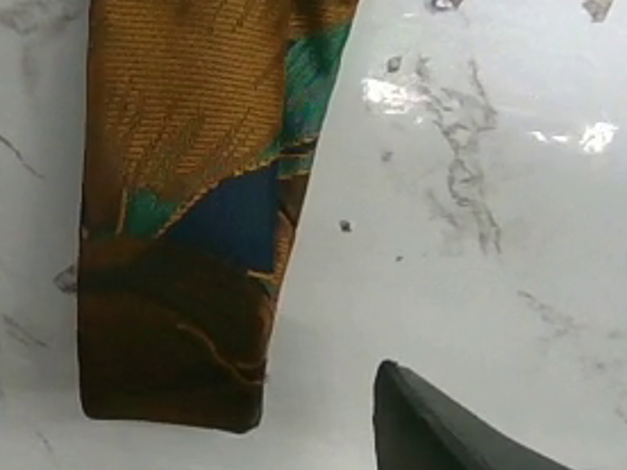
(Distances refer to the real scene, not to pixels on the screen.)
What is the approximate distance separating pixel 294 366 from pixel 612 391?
0.067 m

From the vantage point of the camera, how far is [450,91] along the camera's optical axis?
0.535 ft

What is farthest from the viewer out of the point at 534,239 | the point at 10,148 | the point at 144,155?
the point at 534,239

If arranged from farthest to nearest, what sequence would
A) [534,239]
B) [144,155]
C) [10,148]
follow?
[534,239] > [10,148] > [144,155]

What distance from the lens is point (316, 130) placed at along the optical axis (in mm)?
156

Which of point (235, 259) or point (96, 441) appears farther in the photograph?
point (96, 441)

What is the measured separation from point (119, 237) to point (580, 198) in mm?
88

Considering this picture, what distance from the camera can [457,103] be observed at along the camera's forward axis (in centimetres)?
16.4

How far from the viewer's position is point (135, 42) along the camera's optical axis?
0.131 meters

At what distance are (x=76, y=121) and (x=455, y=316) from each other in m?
0.083

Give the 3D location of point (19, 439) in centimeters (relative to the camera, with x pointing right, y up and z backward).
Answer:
(-6.2, -4.3, -17.9)

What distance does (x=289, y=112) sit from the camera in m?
0.150

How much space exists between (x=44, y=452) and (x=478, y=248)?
0.098m

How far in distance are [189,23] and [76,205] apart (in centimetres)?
4.7

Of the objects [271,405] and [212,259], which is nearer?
[212,259]

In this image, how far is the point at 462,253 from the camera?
17.5cm

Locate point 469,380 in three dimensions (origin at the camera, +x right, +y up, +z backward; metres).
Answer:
(0.031, -0.030, -0.187)

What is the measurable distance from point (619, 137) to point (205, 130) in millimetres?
80

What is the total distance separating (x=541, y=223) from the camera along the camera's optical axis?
6.90 inches

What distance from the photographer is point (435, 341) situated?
7.18 inches

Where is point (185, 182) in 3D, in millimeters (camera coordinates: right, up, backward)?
(-20, 8, -134)

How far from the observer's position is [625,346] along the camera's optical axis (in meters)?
0.188
